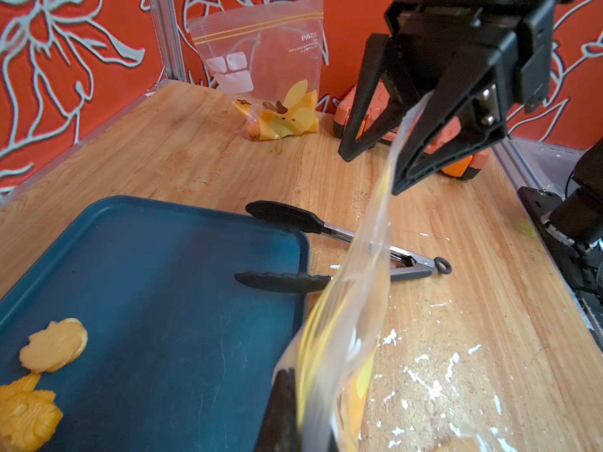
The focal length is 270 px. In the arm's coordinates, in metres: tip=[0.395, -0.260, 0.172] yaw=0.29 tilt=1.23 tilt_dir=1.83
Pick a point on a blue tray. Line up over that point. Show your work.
Blue tray: pixel (164, 391)
Going straight down, the gripper lands at: (284, 448)
Error right in the picture ≈ -0.099 m
Error up in the picture ≈ 0.033 m
Picture right, in the arm's axes = (cos(yaw), sin(yaw)) = (cos(0.29), sin(0.29)) = (0.958, 0.286)
Picture up, in the arm's axes = (-sin(yaw), cos(yaw)) = (-0.286, 0.958)
Move = error right × picture right + error up × picture up = -0.099 × (0.958, 0.286) + 0.033 × (-0.286, 0.958) = (-0.104, 0.003) m
Target = tip + move = (0.395, -0.260) + (-0.104, 0.003) = (0.291, -0.257) m
Distance to move = √((-0.104)² + 0.003²) = 0.104 m
Already lined up (within 0.02 m)? 0.104 ≥ 0.02, so no
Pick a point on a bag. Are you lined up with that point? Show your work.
Bag: pixel (259, 44)
Going straight down, the gripper lands at: (284, 448)
Error right in the picture ≈ -0.055 m
Error up in the picture ≈ 0.399 m
Picture right, in the arm's axes = (cos(yaw), sin(yaw)) = (cos(0.29), sin(0.29)) = (0.958, 0.286)
Picture up, in the arm's axes = (-sin(yaw), cos(yaw)) = (-0.286, 0.958)
Move = error right × picture right + error up × picture up = -0.055 × (0.958, 0.286) + 0.399 × (-0.286, 0.958) = (-0.167, 0.367) m
Target = tip + move = (0.395, -0.260) + (-0.167, 0.367) = (0.228, 0.107) m
Distance to move = √((-0.167)² + 0.367²) = 0.403 m
Lined up (within 0.02 m)? 0.403 ≥ 0.02, so no
